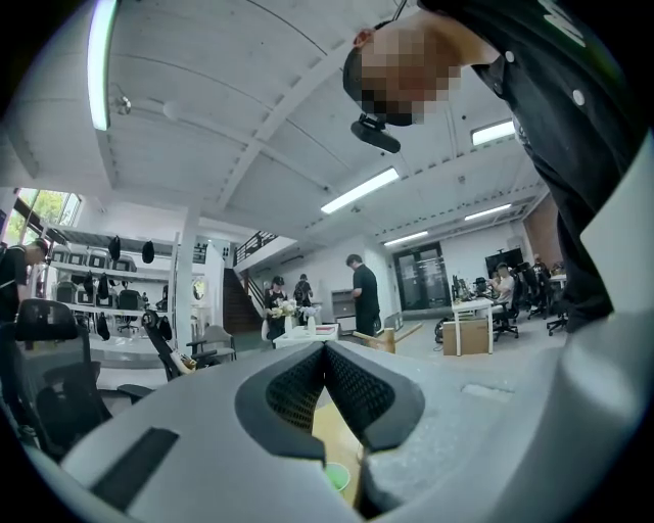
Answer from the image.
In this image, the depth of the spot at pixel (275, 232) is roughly 3276 mm.
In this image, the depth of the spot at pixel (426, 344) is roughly 2732 mm.
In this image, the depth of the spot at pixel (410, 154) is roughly 1778 mm.
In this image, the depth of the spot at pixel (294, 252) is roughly 5301 mm.
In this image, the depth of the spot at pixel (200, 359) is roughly 1029 mm.
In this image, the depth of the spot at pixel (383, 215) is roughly 3472 mm.
